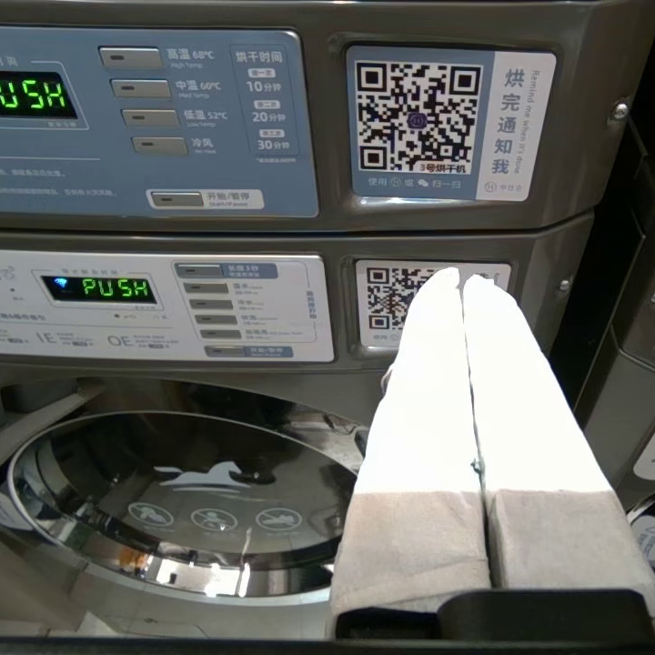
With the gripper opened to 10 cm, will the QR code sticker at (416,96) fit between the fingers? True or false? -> true
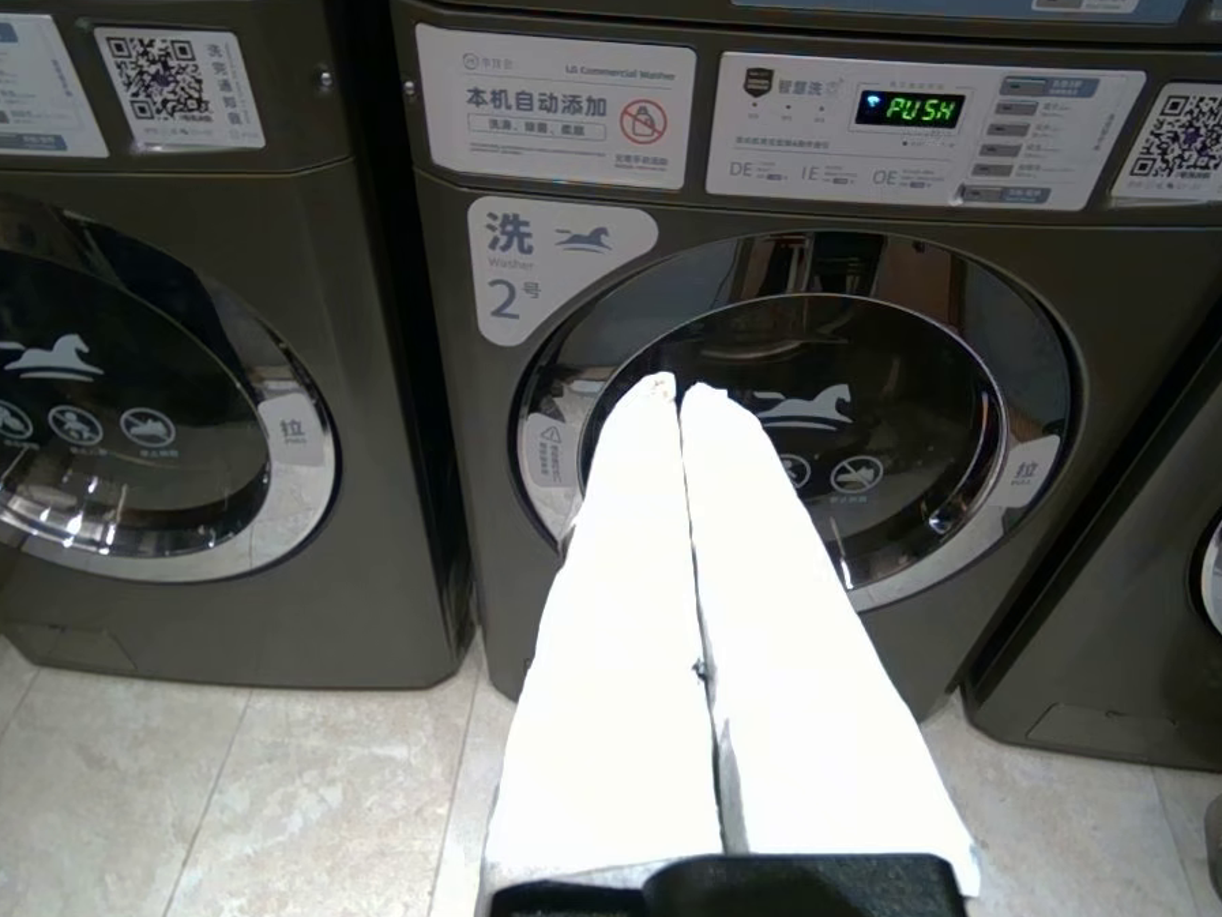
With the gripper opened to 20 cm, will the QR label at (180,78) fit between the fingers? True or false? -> true
